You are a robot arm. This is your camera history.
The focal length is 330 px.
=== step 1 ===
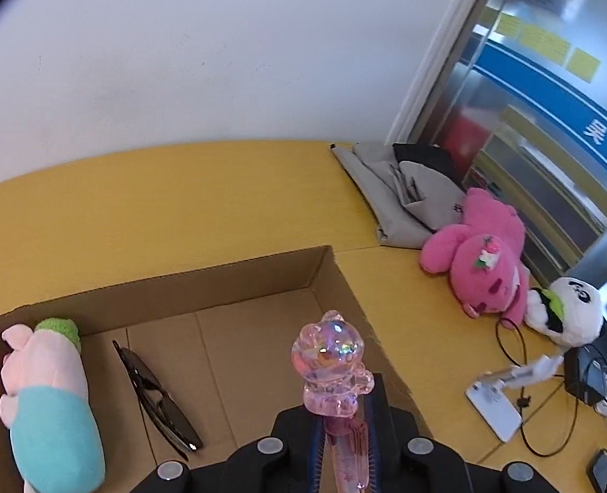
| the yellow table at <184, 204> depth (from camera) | 54.9 cm. |
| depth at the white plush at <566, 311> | 46.3 cm. |
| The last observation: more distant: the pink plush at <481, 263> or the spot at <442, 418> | The pink plush at <481, 263>. |
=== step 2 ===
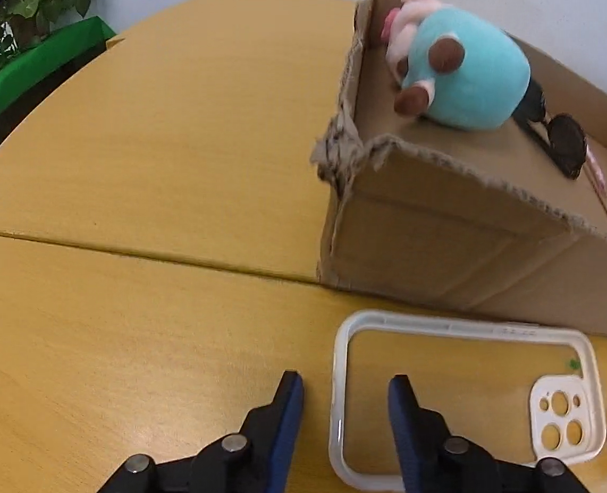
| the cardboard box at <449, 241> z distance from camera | 9.3 cm. |
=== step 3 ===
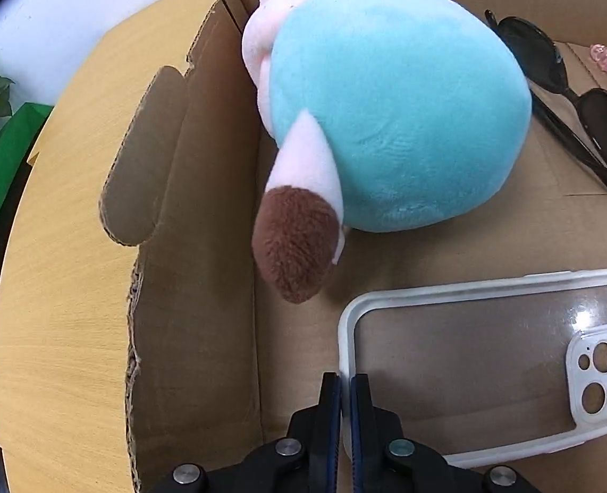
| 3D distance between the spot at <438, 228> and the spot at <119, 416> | 21.7 cm. |
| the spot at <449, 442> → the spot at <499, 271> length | 8.2 cm. |
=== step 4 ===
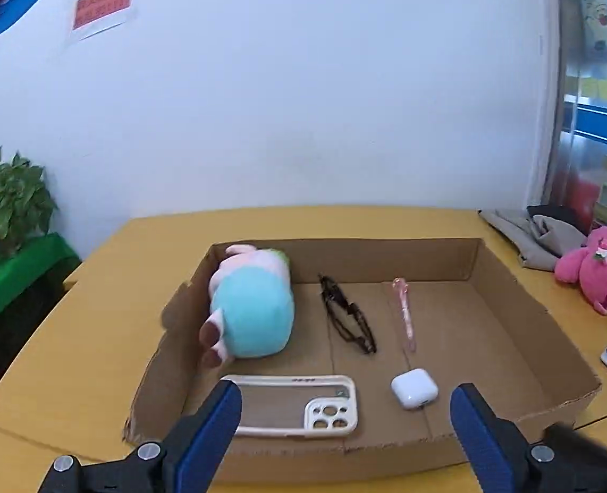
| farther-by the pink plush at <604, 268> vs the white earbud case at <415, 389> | 10.5 cm. |
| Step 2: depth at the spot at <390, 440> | 11.1 cm. |
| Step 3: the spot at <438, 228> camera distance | 14.7 cm. |
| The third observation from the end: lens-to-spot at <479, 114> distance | 20.2 cm. |
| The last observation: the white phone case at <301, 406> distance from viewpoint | 31.0 cm. |
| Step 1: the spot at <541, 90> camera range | 57.4 cm. |
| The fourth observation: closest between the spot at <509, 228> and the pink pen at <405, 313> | The pink pen at <405, 313>. |
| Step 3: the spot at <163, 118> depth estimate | 11.0 cm. |
